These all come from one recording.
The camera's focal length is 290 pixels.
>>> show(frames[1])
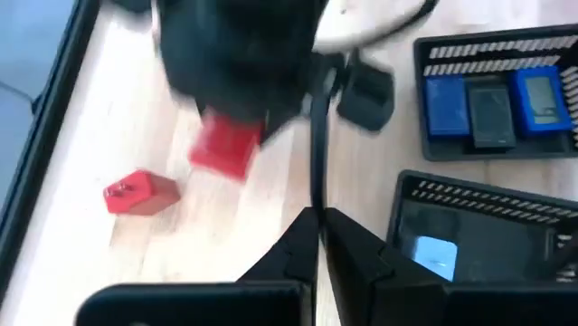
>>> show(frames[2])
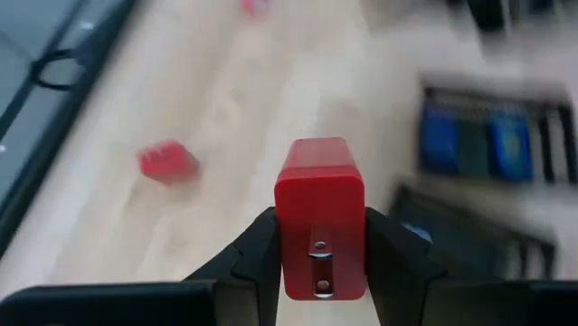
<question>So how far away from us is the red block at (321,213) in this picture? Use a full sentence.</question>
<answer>Along the camera's viewing axis, the red block at (321,213) is 92 millimeters out.</answer>
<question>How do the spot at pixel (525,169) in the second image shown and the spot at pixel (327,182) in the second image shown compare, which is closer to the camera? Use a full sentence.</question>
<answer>Of the spot at pixel (525,169) in the second image shown and the spot at pixel (327,182) in the second image shown, the lower depth value goes to the spot at pixel (327,182) in the second image shown.</answer>
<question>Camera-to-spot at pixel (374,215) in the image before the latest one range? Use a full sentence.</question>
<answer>The distance from the camera to the spot at pixel (374,215) in the image before the latest one is 281 millimeters.</answer>
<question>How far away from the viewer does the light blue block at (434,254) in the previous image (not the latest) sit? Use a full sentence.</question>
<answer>The camera sees the light blue block at (434,254) in the previous image (not the latest) at a depth of 213 millimeters.</answer>
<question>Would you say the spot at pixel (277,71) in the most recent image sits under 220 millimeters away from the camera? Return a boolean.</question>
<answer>false</answer>
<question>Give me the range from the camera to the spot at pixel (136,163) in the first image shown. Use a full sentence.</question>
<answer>The picture puts the spot at pixel (136,163) in the first image shown at a depth of 339 millimeters.</answer>
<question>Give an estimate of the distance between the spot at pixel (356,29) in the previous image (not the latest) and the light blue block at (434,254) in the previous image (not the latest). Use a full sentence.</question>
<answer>Between the spot at pixel (356,29) in the previous image (not the latest) and the light blue block at (434,254) in the previous image (not the latest), the distance is 248 millimeters.</answer>
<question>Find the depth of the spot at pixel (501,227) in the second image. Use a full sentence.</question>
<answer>The depth of the spot at pixel (501,227) in the second image is 321 millimeters.</answer>
